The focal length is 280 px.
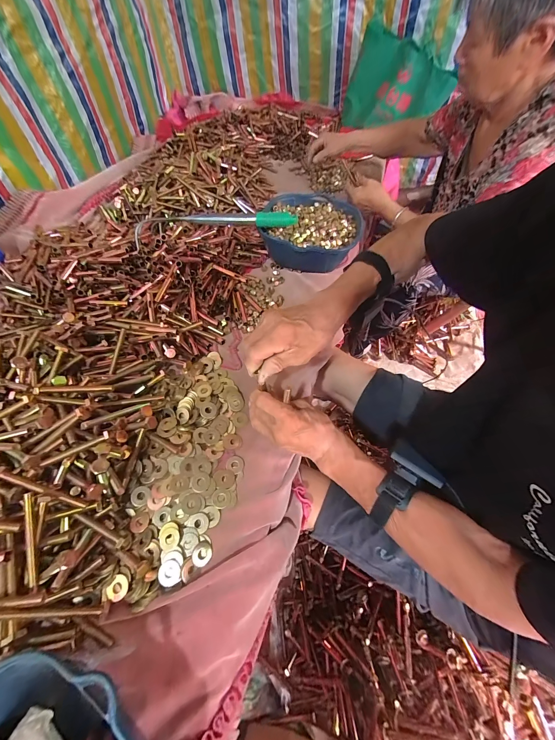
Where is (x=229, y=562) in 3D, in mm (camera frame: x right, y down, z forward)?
(-56, 227, 330)

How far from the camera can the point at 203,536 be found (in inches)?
13.78

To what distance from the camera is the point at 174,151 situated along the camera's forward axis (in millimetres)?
993

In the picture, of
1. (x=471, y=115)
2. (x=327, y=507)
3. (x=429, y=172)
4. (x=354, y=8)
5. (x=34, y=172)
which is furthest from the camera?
(x=429, y=172)

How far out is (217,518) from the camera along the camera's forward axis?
1.186 feet

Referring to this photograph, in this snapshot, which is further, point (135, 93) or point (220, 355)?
point (135, 93)

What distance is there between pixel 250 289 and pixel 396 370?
0.682 metres

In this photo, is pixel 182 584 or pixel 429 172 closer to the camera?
pixel 182 584

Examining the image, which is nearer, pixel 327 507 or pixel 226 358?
pixel 327 507

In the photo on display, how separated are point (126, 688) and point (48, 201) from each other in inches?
41.50

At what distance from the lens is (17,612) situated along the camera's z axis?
26.6 centimetres

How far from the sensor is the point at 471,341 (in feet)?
3.491

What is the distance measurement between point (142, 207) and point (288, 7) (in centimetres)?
100.5

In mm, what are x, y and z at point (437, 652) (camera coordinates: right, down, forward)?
(282, 500, 494)

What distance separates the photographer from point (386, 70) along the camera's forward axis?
101.5 cm

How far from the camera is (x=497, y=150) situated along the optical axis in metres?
0.577

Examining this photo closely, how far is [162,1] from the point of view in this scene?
107.6cm

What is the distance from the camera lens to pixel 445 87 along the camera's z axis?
0.913 m

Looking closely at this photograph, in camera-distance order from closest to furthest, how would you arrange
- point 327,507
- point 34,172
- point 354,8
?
point 327,507
point 34,172
point 354,8

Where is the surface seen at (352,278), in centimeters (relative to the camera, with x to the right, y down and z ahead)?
(10.4, -12.8, 38.9)

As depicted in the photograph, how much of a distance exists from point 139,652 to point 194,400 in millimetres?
289

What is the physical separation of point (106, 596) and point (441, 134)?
1.199 m

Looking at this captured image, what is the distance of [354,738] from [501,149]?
45.03 inches
